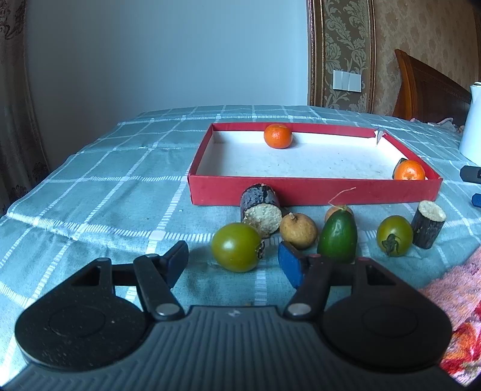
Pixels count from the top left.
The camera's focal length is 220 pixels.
(1) If the image were flipped only top to bottom, which side of the green avocado would the green tomato at 237,246 be on, left or right?
Solution: left
(2) A list of the two items meant to run from left to right was accidentally written right to left. Which item heads that mistaken list, the green avocado or the green tomato at 237,246?
Solution: the green avocado
(3) To make 'the green avocado is ___ the camera than the small orange at 278,136' true, which would you put in the blank, closer to or farther from?
Solution: closer to
